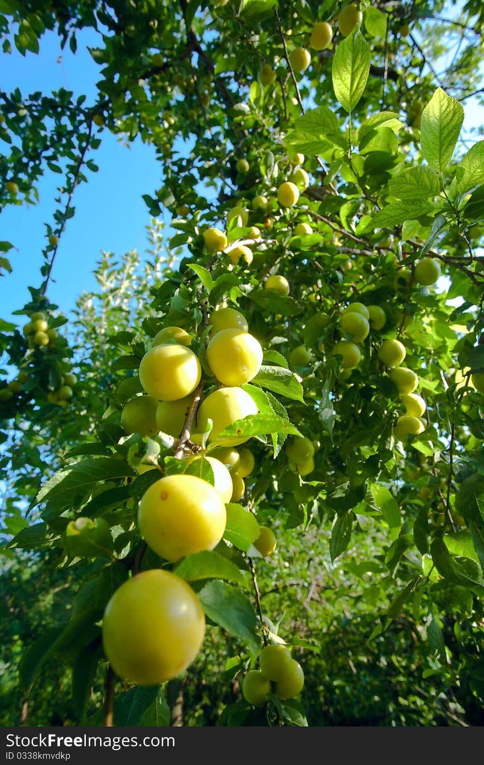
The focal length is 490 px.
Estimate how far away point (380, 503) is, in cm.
37.4
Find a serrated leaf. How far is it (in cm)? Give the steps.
Position in the image: (351, 69)
Endpoints: (346, 111), (357, 23)
Apparent span = √((357 - 346)² + (111 - 23)²) = 89 px
Physical span ≈ 5.3 cm
Distance = focal length × physical span / apparent span = 490 × 5.3 / 89 = 29.2 cm
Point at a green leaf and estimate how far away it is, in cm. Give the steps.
Position in the image: (81, 480)
Endpoints: (32, 506), (125, 460)
Apparent span = √((125 - 32)² + (506 - 460)²) = 104 px
Physical span ≈ 4.2 cm
Distance = focal length × physical span / apparent span = 490 × 4.2 / 104 = 19.8 cm
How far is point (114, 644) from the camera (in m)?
0.130
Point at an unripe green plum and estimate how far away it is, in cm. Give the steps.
Position in the image: (153, 628)
Endpoints: (135, 682), (170, 572)
Apparent span = √((170 - 135)² + (682 - 572)²) = 115 px
Physical span ≈ 3.1 cm
Distance = focal length × physical span / apparent span = 490 × 3.1 / 115 = 13.2 cm
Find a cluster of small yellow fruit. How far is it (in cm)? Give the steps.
Position in the image: (182, 493)
Endpoints: (145, 683), (219, 310)
Apparent span = √((219 - 145)² + (683 - 310)²) = 380 px
Physical span ≈ 11.8 cm
Distance = focal length × physical span / apparent span = 490 × 11.8 / 380 = 15.2 cm
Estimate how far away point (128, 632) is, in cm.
12.9
